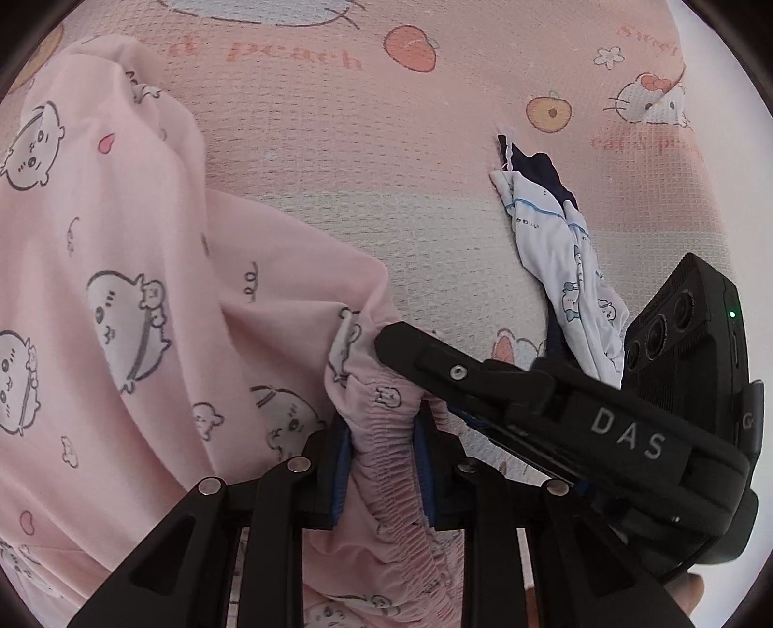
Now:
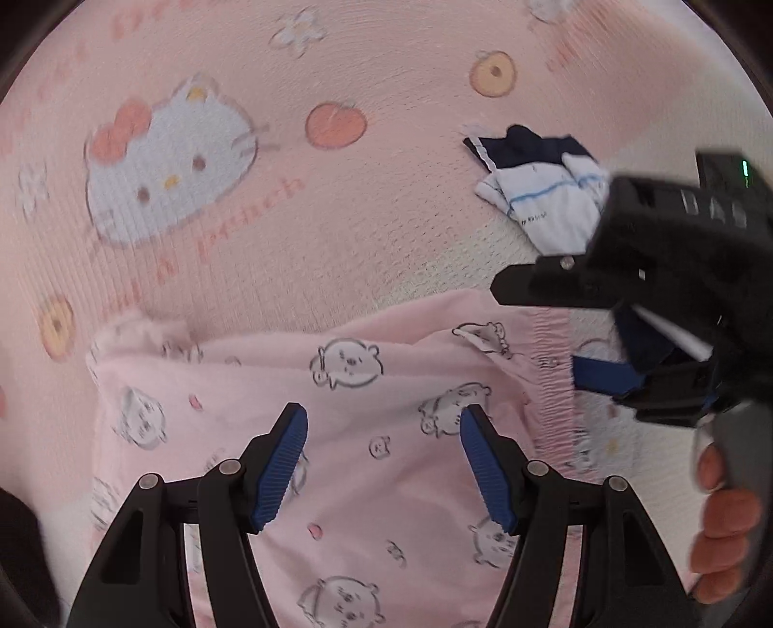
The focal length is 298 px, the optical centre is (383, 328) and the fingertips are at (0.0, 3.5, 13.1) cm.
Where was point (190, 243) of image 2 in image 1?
[225, 41]
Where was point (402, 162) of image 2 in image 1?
[443, 112]
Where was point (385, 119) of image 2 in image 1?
[448, 75]
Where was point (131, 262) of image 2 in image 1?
[156, 23]
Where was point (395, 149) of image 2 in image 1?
[443, 100]
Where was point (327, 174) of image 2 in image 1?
[381, 75]
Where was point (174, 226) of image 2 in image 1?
[222, 19]
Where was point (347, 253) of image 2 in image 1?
[367, 139]
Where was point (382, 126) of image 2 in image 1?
[442, 78]
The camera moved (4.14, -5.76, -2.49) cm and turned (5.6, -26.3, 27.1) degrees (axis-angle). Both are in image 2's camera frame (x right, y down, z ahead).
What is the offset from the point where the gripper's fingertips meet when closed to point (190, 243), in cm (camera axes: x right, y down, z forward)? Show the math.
In image 1: (225, 41)
Lens distortion: too large to triangulate
Estimated depth ≈ 20.7 cm
Right of the camera ≈ -16.5 cm
Down from the camera ≈ -7.2 cm
From the fingertips = (right, down, depth) − fingertips = (-16.5, -7.2, 20.7) − (0.0, 3.5, 13.1) = (-16.5, -10.7, 7.6) cm
Would the fingertips close on that exact spot? no
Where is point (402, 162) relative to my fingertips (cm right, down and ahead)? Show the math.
In image 1: (443, 112)
Lens distortion: too large to triangulate
Estimated depth ≈ 23.8 cm
Right of the camera ≈ 1.7 cm
Down from the camera ≈ -15.0 cm
From the fingertips = (right, down, depth) − fingertips = (1.7, -15.0, 23.8) − (0.0, 3.5, 13.1) = (1.7, -18.5, 10.7) cm
Would the fingertips close on that exact spot? no
